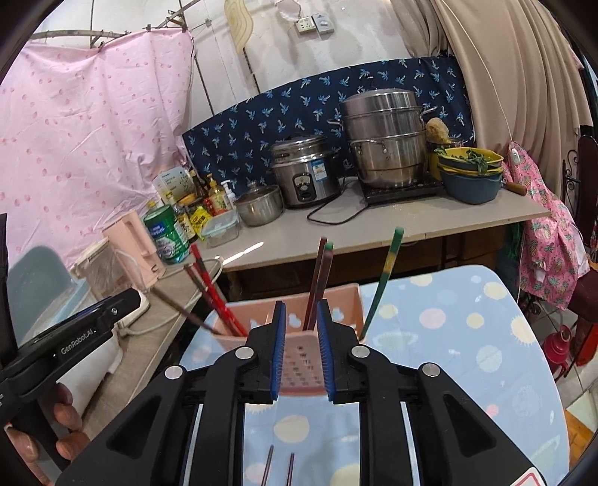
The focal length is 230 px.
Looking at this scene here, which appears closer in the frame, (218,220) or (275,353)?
(275,353)

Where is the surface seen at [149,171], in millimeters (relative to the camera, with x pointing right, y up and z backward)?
(-711, 375, -873)

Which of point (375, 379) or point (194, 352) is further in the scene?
point (194, 352)

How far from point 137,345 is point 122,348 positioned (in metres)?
0.06

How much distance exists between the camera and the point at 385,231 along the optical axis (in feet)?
1.89

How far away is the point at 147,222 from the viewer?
2.302 feet

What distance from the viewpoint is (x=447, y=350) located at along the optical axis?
0.28m

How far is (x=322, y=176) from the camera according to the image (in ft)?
2.66

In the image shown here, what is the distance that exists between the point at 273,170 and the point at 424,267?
2.139ft

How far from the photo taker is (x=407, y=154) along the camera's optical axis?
2.035 ft

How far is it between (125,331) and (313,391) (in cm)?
46.5

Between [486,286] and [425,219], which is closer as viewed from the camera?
[486,286]

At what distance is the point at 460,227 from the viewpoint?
1.616 feet

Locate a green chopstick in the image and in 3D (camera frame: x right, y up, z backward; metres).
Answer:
[385, 276], at (0.072, -0.022, -0.187)

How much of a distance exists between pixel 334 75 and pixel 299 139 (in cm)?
39.1

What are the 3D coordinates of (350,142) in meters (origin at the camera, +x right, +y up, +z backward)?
(0.167, 0.365, -0.707)

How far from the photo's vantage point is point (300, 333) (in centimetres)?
23.1

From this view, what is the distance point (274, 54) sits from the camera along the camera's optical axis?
2.788 feet
